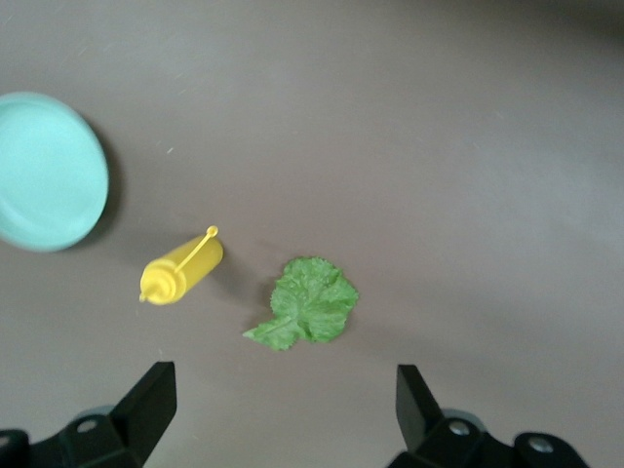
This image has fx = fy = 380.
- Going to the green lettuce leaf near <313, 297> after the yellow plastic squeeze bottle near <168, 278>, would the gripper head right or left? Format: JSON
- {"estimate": "right"}
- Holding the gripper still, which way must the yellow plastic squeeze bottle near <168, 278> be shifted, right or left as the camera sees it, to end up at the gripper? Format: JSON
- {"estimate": "right"}
